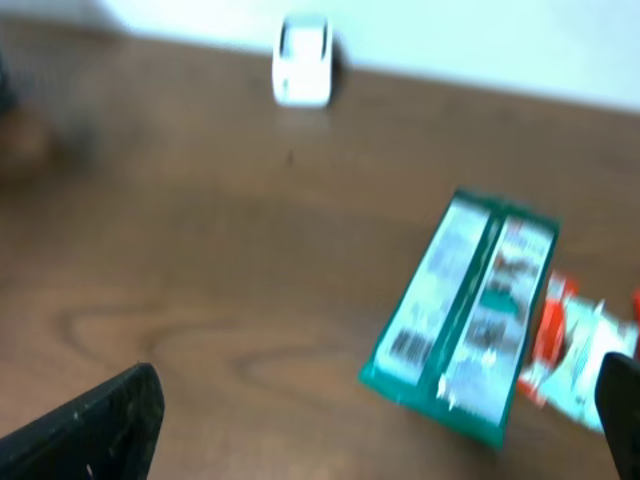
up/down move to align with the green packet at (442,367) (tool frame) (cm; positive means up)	-21.6
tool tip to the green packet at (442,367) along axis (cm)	25.7
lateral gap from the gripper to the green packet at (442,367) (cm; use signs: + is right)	+6.7
